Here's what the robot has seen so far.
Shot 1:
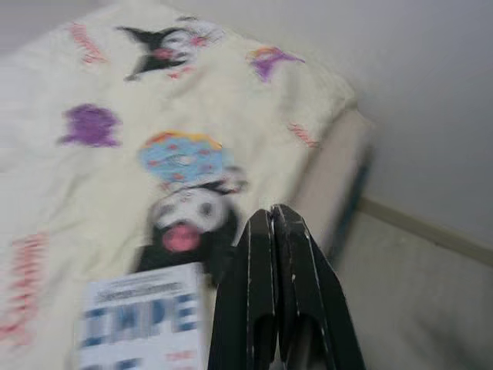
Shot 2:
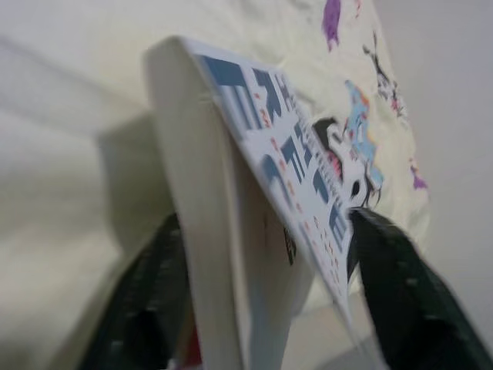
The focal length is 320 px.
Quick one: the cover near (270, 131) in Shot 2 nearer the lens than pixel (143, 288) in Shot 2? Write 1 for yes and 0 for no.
0
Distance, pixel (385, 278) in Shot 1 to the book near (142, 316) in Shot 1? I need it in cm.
74.0 centimeters
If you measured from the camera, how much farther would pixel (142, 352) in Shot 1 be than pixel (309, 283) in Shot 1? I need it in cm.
27.1 centimeters
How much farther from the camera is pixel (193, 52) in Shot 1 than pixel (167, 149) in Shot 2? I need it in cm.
61.1 centimeters
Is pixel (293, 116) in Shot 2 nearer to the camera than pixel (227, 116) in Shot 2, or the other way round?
pixel (227, 116) in Shot 2
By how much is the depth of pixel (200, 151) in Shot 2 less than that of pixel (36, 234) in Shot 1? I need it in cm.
34.0 centimeters
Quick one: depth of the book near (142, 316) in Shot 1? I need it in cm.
36.2 centimeters
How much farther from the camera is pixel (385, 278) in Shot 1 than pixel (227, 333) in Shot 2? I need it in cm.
80.3 centimeters
